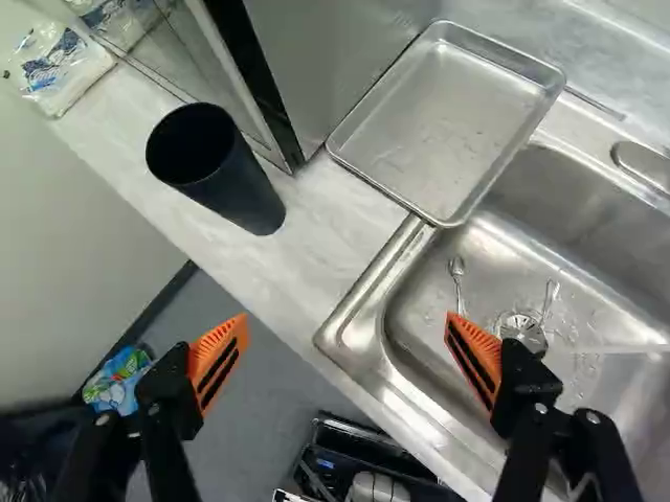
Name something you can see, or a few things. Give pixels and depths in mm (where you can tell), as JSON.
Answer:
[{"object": "metal tray", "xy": [450, 114], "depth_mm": 399}, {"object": "drain strainer", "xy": [522, 329], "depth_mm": 515}, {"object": "plastic packet", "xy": [63, 68]}]

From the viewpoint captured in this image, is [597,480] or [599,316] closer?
[597,480]

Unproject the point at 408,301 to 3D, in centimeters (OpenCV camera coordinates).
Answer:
(13.8, 8.6, 53.5)

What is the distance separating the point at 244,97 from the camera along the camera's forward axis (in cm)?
24.2

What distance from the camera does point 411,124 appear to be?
15.70 inches

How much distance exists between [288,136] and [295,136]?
0.013 metres

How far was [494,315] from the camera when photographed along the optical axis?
526 mm

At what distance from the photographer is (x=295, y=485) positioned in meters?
0.625

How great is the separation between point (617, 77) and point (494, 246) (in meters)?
0.320

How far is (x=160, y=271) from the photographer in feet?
3.798

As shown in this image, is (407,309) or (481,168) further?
(407,309)

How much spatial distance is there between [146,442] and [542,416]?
6.09 inches

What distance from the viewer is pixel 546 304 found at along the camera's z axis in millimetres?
516

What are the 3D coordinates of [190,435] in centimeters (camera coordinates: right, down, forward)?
(-7.3, 8.2, 11.6)

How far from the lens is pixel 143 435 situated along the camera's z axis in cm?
9.3

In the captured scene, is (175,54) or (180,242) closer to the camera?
(175,54)

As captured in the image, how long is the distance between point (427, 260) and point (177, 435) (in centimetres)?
52.2

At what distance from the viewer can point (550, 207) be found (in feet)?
1.484
